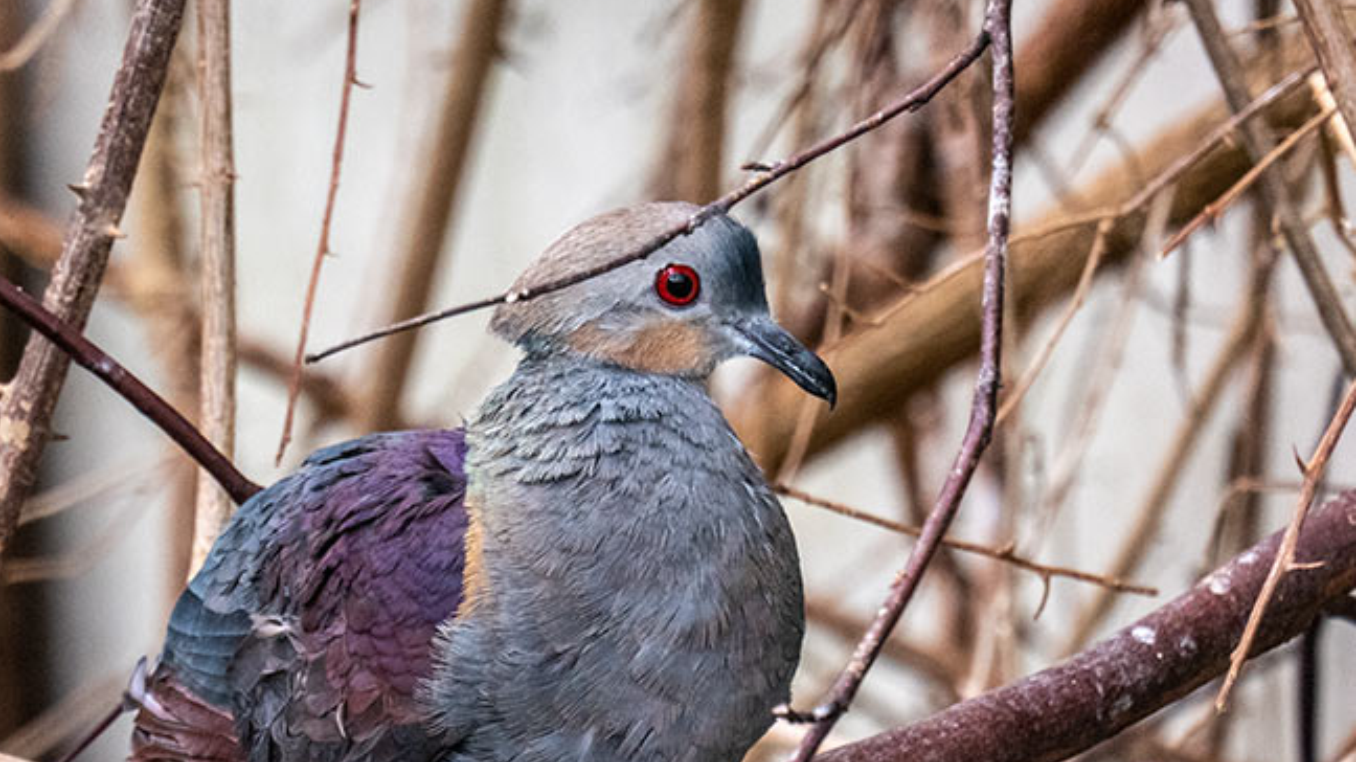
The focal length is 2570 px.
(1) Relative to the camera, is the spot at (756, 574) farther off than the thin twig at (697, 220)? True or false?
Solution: true
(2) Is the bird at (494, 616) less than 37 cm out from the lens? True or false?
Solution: false
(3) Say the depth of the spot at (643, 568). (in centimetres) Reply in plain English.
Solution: In this image, the depth of the spot at (643, 568) is roughly 55.5 cm.
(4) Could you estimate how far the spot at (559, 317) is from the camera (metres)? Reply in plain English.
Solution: The camera sees the spot at (559, 317) at a depth of 0.586 m.
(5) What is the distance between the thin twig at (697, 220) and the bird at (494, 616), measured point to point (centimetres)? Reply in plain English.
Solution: The distance from the thin twig at (697, 220) to the bird at (494, 616) is 10.9 cm.
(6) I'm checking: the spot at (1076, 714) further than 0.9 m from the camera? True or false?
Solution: false
